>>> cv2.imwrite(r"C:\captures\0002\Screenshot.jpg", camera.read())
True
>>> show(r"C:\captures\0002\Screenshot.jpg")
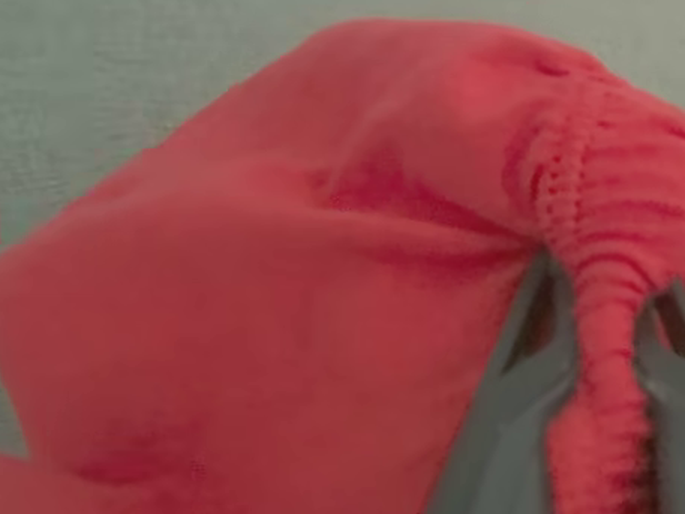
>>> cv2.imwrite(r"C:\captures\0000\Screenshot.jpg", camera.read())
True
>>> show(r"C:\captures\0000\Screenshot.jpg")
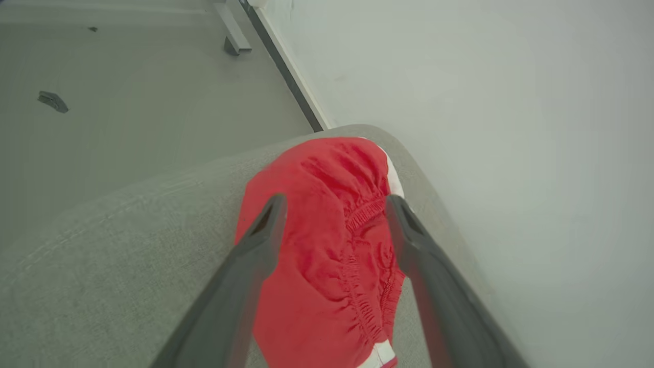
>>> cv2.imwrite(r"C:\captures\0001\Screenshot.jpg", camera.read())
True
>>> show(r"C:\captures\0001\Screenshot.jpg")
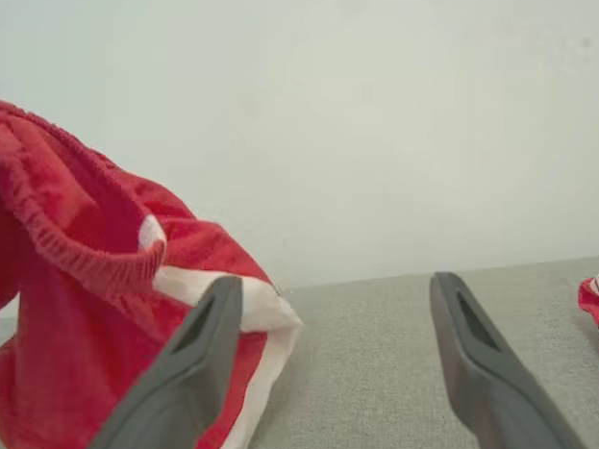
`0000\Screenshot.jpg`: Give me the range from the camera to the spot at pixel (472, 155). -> 50.2cm
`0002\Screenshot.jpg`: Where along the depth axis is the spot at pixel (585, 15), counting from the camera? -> 48.3cm
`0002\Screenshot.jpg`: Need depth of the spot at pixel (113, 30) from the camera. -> 34.1cm
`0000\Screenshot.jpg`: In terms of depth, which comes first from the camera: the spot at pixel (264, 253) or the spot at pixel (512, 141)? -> The spot at pixel (264, 253)
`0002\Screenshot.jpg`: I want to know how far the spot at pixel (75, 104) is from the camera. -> 31.4cm
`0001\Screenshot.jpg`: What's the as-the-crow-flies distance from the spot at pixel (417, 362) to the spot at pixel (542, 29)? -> 44.9cm
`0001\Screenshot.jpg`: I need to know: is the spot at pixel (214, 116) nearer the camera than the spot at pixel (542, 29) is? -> No
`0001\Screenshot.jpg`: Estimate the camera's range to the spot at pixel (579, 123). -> 57.3cm
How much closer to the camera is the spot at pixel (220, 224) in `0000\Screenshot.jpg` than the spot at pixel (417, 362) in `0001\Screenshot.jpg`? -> 12.6cm
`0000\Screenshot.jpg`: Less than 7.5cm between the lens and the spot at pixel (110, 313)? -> No
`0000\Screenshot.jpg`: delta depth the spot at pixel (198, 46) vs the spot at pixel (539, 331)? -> 10.2cm
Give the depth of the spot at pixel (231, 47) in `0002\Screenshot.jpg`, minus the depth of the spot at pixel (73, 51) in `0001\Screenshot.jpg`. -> -32.2cm
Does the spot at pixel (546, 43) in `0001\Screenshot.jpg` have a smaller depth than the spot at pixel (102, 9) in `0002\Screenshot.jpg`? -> No
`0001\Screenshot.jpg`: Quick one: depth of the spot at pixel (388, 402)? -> 30.1cm
